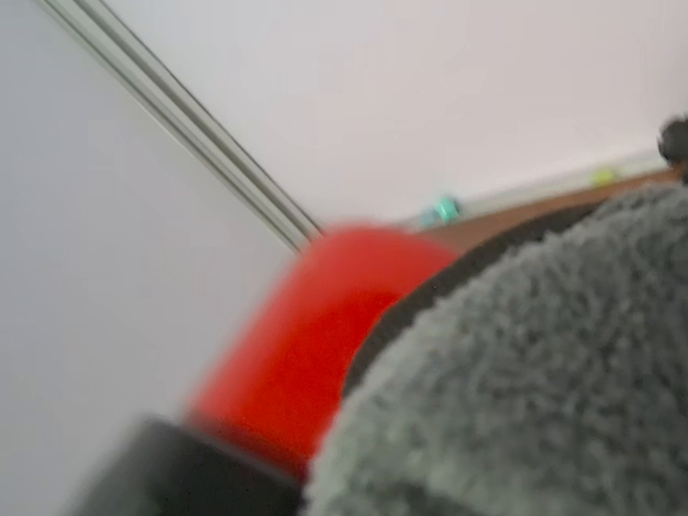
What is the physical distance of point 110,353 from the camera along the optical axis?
58.4 centimetres

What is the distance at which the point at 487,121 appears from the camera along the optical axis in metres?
0.472

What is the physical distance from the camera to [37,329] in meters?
0.557

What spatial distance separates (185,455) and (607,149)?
1.374ft

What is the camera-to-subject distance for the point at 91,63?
63.1 centimetres

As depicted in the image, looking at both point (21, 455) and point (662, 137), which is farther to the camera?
point (21, 455)

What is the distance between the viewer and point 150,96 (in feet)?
2.109

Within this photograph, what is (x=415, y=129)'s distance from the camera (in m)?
0.523

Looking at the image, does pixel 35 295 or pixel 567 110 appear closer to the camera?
pixel 567 110

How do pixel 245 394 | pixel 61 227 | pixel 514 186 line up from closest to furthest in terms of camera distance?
1. pixel 245 394
2. pixel 514 186
3. pixel 61 227

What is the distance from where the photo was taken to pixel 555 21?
38.1 cm

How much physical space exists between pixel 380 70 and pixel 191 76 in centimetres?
22.1

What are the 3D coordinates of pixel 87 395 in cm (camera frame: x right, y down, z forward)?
(-21.7, 12.0, 56.5)

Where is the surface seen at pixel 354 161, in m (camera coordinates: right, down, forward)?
(0.019, -0.093, 0.596)

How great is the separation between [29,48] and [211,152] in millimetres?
158

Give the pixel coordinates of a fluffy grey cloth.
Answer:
(560, 459)

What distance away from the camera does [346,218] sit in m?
0.670
